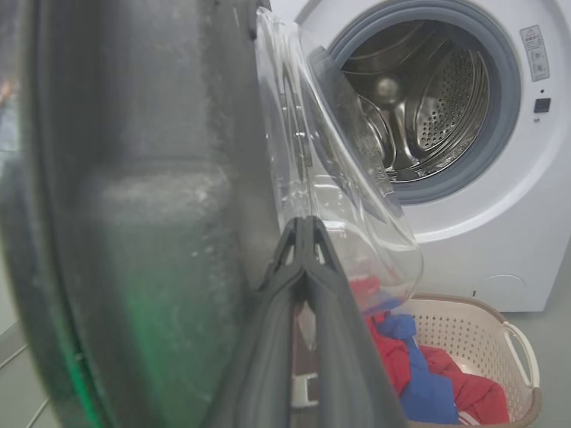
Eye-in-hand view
camera proximity the spot at pixel (358, 54) vs the spot at pixel (399, 330): spot at pixel (358, 54)
the spot at pixel (13, 342)/the spot at pixel (498, 104) farther from lens: spot at pixel (13, 342)
sensor-to-spot at pixel (467, 104) distance (meters): 0.46
